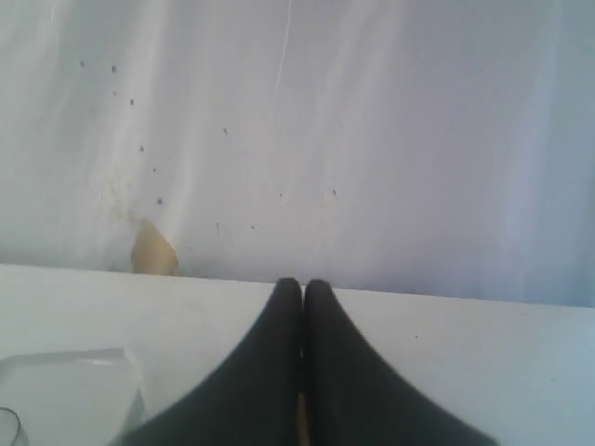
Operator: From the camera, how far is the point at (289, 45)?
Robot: 0.705 m.
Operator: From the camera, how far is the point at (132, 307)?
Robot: 0.832 m.
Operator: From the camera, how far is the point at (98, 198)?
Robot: 0.901 m.
